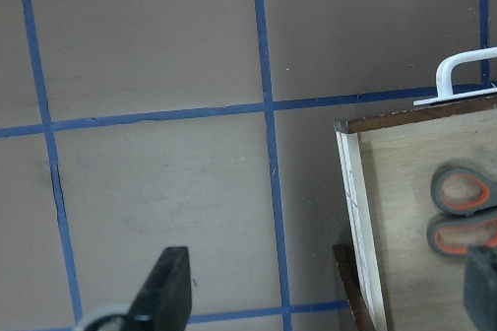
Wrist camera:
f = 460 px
Operator: Check: the scissors at pixel <490, 209> lies to the left of the end effector? (yes/no)
Robot: No.
Operator: Estimate how much forward motion is left before the fingertips come level with the scissors at pixel <490, 209>. In meters, please. Number only.
Robot: 0.227
